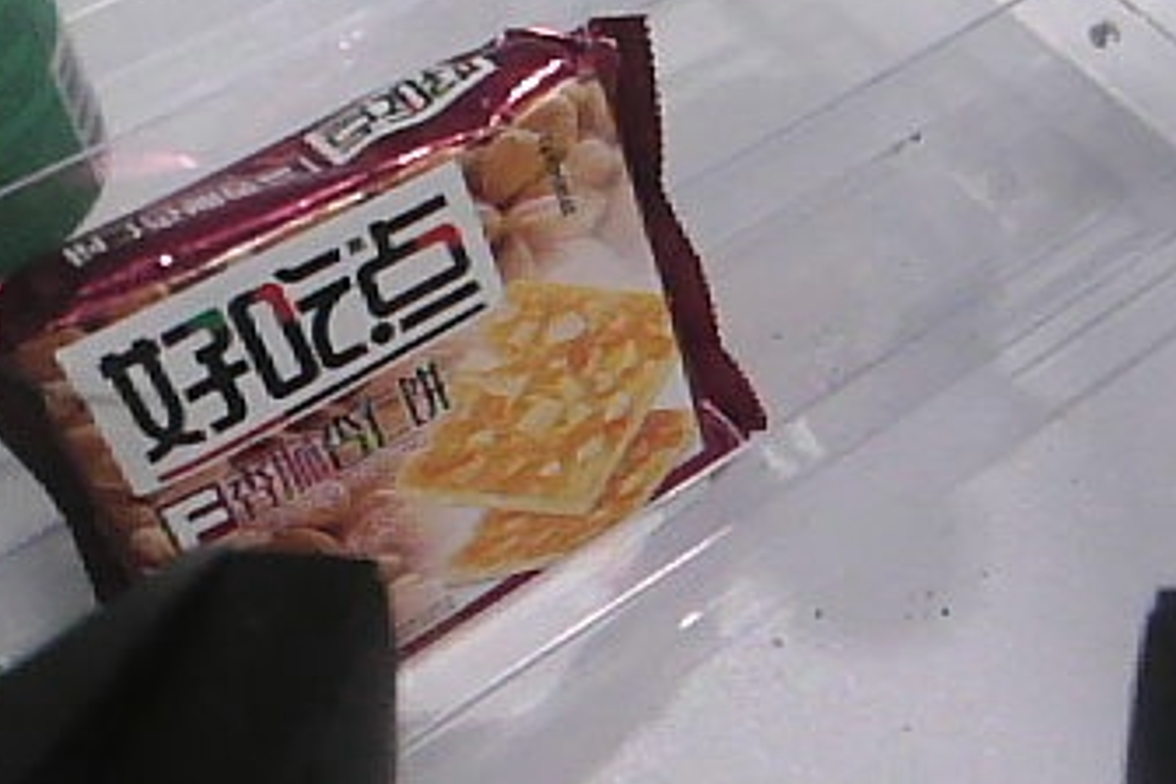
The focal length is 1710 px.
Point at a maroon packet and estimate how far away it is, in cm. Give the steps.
Location: (411, 341)
Endpoints: (70, 527), (680, 230)
Apparent size = √((680 − 70)² + (527 − 230)²) = 678 px
True size ≈ 13.6 cm
Depth = focal length × true size ÷ apparent size = 1710 × 13.6 ÷ 678 = 34.3 cm
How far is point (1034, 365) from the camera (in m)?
0.458
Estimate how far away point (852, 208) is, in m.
0.492
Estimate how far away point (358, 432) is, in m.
0.341
